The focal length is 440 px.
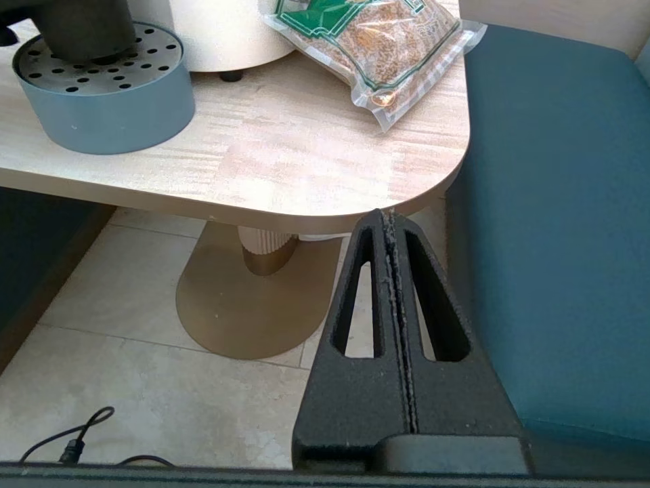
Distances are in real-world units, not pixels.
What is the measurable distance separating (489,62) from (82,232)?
1088 millimetres

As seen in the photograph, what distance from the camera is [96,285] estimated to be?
1073mm

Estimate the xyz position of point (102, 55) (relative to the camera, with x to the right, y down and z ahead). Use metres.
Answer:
(-0.154, -0.131, 0.306)

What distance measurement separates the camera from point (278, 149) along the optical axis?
1.102 feet

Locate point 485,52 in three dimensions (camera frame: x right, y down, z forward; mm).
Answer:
(414, -494, 1093)

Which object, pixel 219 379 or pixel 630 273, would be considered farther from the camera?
pixel 219 379

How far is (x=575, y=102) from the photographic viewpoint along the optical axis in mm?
955

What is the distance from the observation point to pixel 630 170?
0.809m

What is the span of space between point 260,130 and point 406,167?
0.120 m

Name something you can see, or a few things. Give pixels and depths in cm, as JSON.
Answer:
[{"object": "cup", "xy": [82, 28], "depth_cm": 28.9}]

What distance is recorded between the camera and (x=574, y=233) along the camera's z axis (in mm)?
704

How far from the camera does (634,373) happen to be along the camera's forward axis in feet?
1.808

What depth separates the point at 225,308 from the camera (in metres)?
1.035

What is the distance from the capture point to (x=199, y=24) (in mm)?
349

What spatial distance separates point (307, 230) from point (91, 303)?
931 millimetres

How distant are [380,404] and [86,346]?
1068 millimetres

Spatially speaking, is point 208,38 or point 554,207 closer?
point 208,38

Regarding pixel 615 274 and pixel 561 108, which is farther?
pixel 561 108
